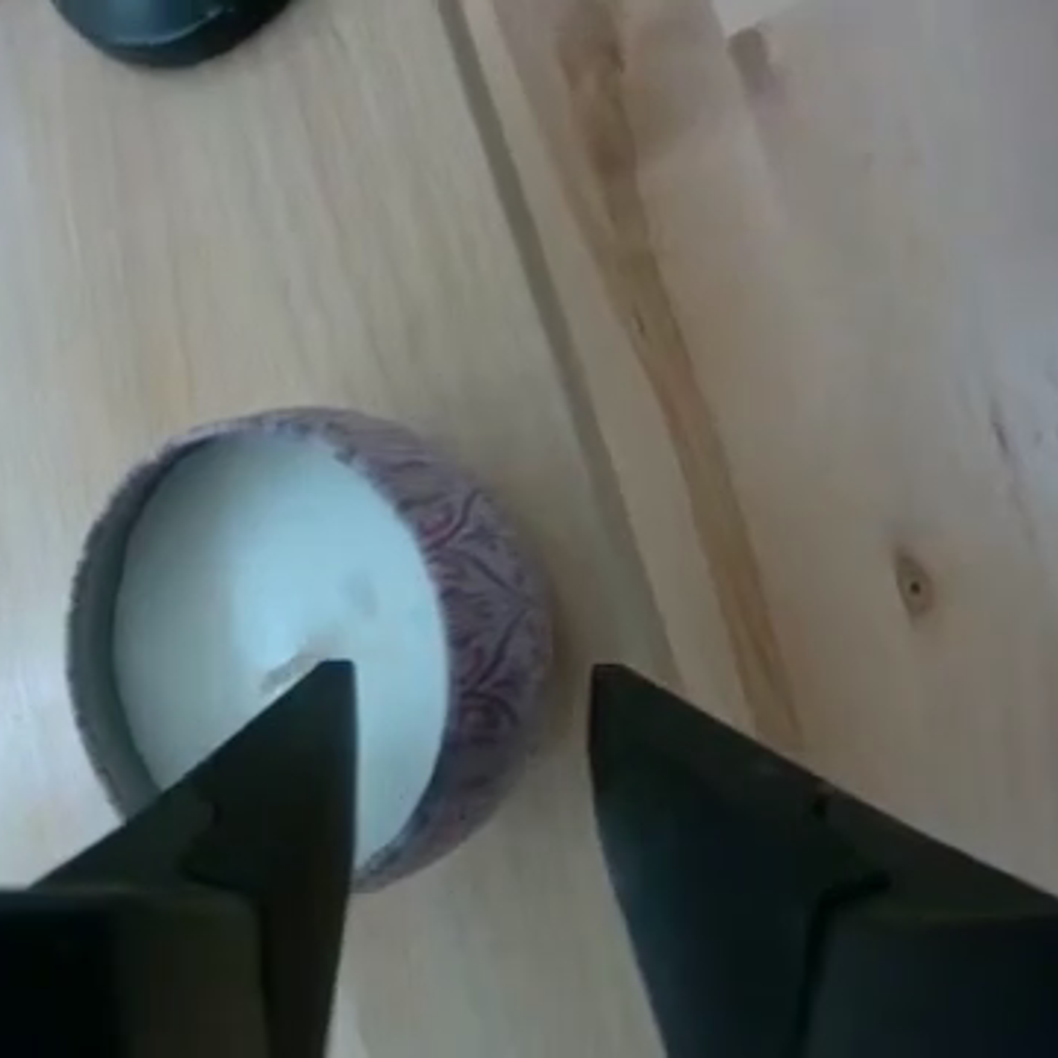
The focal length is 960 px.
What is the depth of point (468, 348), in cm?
13.9
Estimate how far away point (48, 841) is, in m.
0.184
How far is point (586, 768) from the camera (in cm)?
13.2
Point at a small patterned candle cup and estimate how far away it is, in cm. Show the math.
Pixel: (312, 630)
Edge pixels: (81, 565), (541, 708)
Apparent size = sqrt((541 - 81)^2 + (708 - 565)^2) = 482 px
Real size: about 6.1 cm
Depth = focal length * real size / apparent size = 960 * 6.1 / 482 = 12.1 cm
